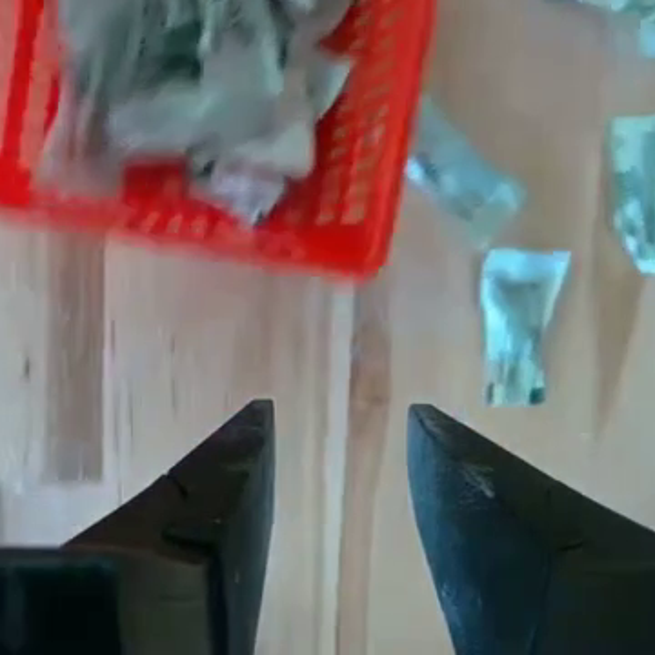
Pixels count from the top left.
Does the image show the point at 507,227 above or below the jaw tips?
Above.
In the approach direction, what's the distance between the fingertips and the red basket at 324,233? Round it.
Roughly 0.08 m.
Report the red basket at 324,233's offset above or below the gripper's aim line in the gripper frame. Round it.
Up by 0.02 m.
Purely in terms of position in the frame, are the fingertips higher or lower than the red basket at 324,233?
Lower.
